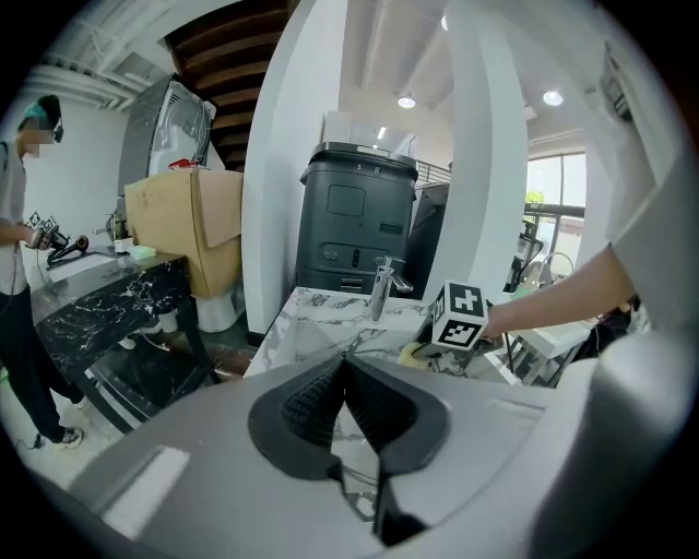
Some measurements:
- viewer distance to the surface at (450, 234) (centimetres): 59.4
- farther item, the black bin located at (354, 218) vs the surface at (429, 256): surface at (429, 256)
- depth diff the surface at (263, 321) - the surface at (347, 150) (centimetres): 21.1
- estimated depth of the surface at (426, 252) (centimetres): 98.1
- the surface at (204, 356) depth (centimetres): 55.9
